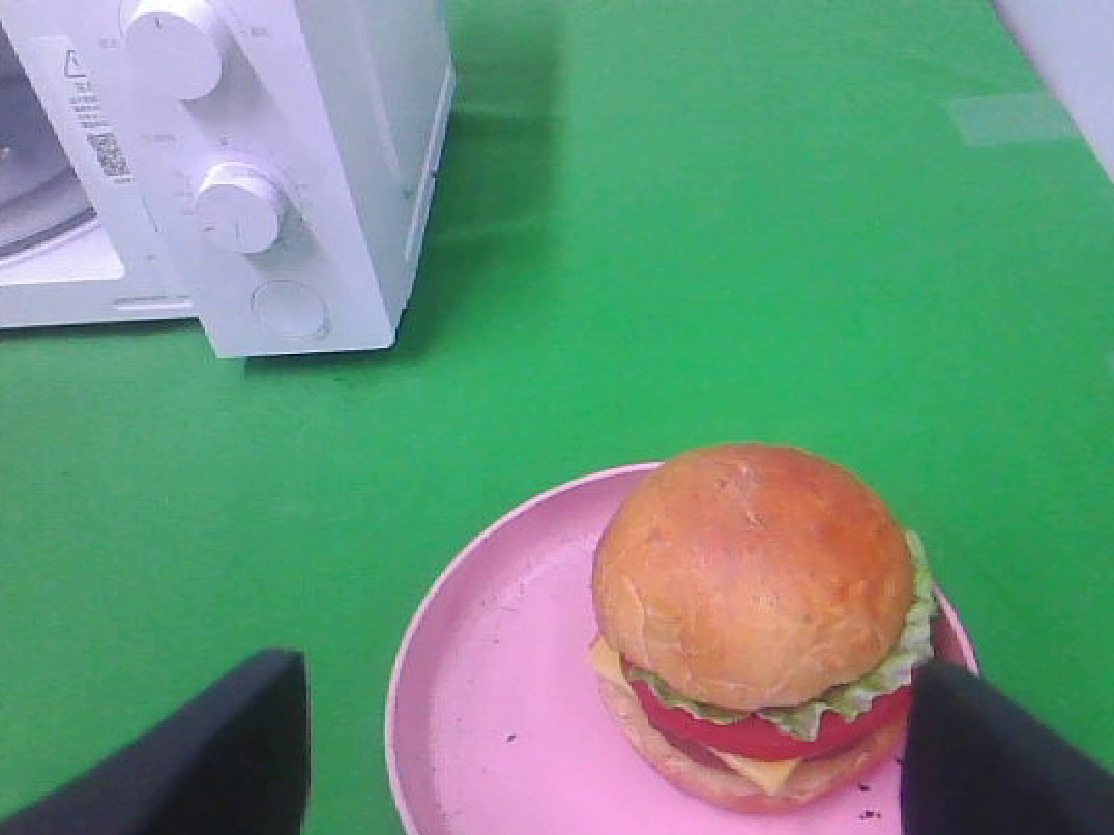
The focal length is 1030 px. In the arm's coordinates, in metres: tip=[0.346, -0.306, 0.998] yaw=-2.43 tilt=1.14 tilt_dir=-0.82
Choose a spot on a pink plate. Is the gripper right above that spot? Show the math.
Pink plate: at (512, 798)
Where the gripper would land: below the image
Error right in the image ≈ -0.052 m
Error up in the image ≈ 0.117 m
Image right, in the arm's axes = (cos(yaw), sin(yaw)) = (cos(-2.43), sin(-2.43)) = (-0.757, -0.653)
Image up, in the arm's axes = (-sin(yaw), cos(yaw)) = (0.653, -0.757)
Move = error right × image right + error up × image up = -0.052 × (-0.757, -0.653) + 0.117 × (0.653, -0.757) = (0.116, -0.055) m
Target = tip + move = (0.346, -0.306) + (0.116, -0.055) = (0.462, -0.361) m
Distance to move = √(0.116² + (-0.055)²) = 0.128 m
Lined up (within 0.02 m)? 0.128 ≥ 0.02, so no
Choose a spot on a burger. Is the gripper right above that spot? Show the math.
Burger: at (756, 616)
Where the gripper would land: below the image
Error right in the image ≈ 0.035 m
Error up in the image ≈ 0.130 m
Image right, in the arm's axes = (cos(yaw), sin(yaw)) = (cos(-2.43), sin(-2.43)) = (-0.757, -0.653)
Image up, in the arm's axes = (-sin(yaw), cos(yaw)) = (0.653, -0.757)
Move = error right × image right + error up × image up = 0.035 × (-0.757, -0.653) + 0.130 × (0.653, -0.757) = (0.058, -0.121) m
Target = tip + move = (0.346, -0.306) + (0.058, -0.121) = (0.404, -0.427) m
Distance to move = √(0.058² + (-0.121)²) = 0.134 m
Lined up (within 0.02 m)? 0.134 ≥ 0.02, so no
